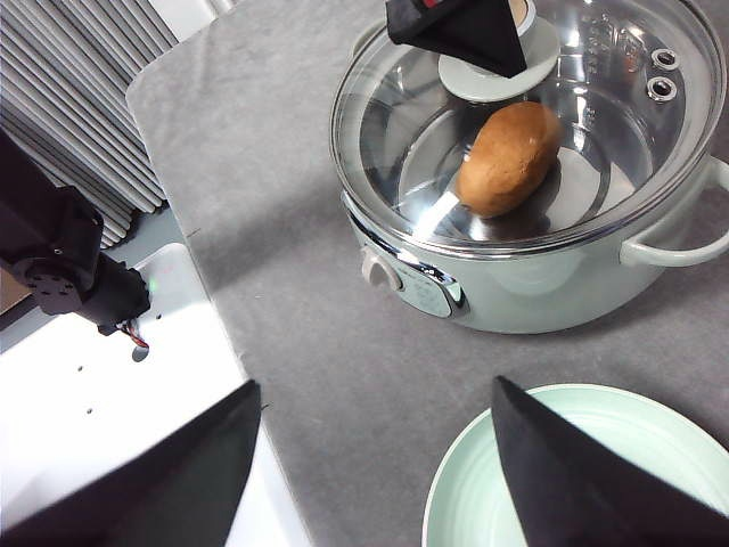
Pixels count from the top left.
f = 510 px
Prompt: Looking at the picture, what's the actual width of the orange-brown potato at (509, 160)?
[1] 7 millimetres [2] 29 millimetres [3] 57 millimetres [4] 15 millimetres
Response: [3]

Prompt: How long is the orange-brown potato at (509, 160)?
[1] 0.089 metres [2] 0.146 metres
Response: [1]

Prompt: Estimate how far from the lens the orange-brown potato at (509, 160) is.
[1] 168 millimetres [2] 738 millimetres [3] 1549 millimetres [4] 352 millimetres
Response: [4]

